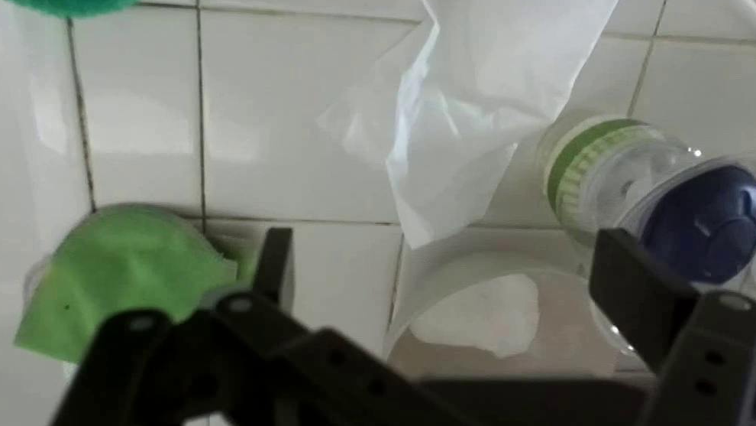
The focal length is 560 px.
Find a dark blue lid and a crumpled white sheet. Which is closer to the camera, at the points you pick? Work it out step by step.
Dark blue lid: at (704, 222), depth ~ 21.2 cm
Crumpled white sheet: at (499, 39), depth ~ 25.8 cm
Comparison: 21.2 < 25.8
Answer: dark blue lid
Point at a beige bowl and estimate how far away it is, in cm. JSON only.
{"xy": [574, 325], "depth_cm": 30.8}
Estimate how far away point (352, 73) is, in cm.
27.7
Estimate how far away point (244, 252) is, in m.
0.302
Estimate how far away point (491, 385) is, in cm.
9.5
